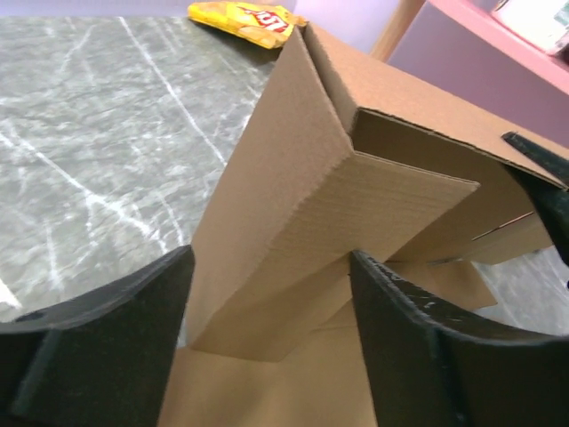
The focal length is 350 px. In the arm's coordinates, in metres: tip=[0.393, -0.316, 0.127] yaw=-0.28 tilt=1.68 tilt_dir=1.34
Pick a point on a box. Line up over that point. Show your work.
Box: pixel (356, 156)
Going straight down, the gripper lands at: (269, 257)
Error right in the image ≈ 0.001 m
Error up in the image ≈ -0.015 m, ignoring height (the point only appears above the landing spot because of the viewpoint)
Image right, in the arm's axes = (cos(yaw), sin(yaw)) = (cos(-0.28), sin(-0.28)) = (0.961, -0.276)
Image up, in the arm's axes = (-sin(yaw), cos(yaw)) = (0.276, 0.961)
Move = error right * image right + error up * image up = 0.001 * (0.961, -0.276) + (-0.015) * (0.276, 0.961) = (-0.003, -0.015) m
Target = tip + move = (0.393, -0.316) + (-0.003, -0.015) = (0.390, -0.331) m
Length of the move = sqrt((-0.003)^2 + (-0.015)^2) = 0.015 m
Lined up to begin with (within 0.02 m)? 0.015 < 0.02, so yes
